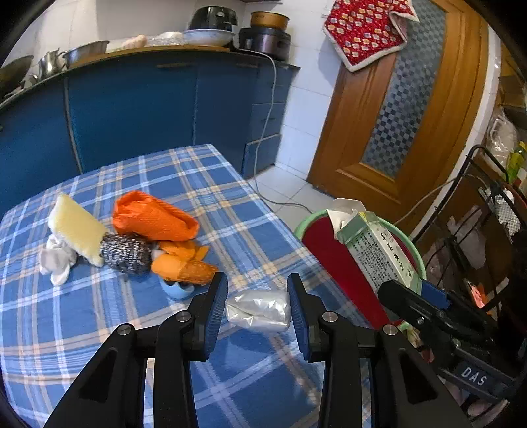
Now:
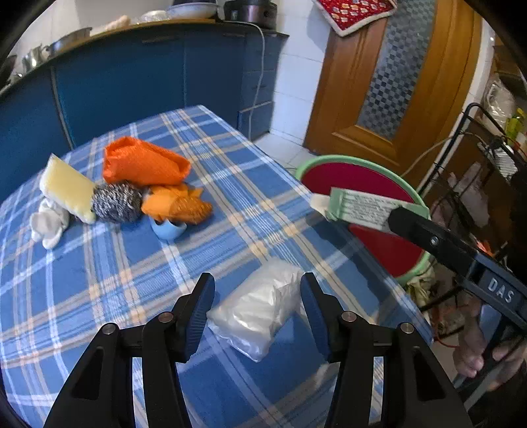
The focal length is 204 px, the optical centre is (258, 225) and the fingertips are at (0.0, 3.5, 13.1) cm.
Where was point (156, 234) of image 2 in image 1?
[165, 291]
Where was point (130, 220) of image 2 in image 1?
[139, 273]
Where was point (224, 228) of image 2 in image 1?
[228, 291]
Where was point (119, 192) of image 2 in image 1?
[129, 247]
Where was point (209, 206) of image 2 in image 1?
[216, 270]
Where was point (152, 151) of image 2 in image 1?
[162, 209]
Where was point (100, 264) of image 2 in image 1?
[110, 310]
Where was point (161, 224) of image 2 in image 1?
[170, 284]
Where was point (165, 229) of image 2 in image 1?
[174, 289]
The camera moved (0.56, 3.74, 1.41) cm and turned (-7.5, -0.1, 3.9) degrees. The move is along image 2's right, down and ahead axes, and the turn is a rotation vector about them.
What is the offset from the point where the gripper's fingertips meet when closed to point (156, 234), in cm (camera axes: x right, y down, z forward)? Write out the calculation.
Match in image 1: (165, 291)
Lens distortion: too large to triangulate
Depth by eye ≈ 16.2 cm
Right of the camera ≈ -8.9 cm
Down from the camera ≈ 0.8 cm
Offset = (right, down, depth) - fingertips = (-8.9, 0.8, 16.2) - (0.0, 3.5, 13.1) = (-8.9, -2.7, 3.1) cm
Between the fingers? no
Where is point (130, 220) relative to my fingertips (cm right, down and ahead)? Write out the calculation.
Match in image 1: (139, 273)
Lens distortion: too large to triangulate
Depth by eye ≈ 16.4 cm
Right of the camera ≈ -12.0 cm
Down from the camera ≈ -0.5 cm
Offset = (right, down, depth) - fingertips = (-12.0, -0.5, 16.4) - (0.0, 3.5, 13.1) = (-12.0, -4.0, 3.3) cm
Between the fingers? no
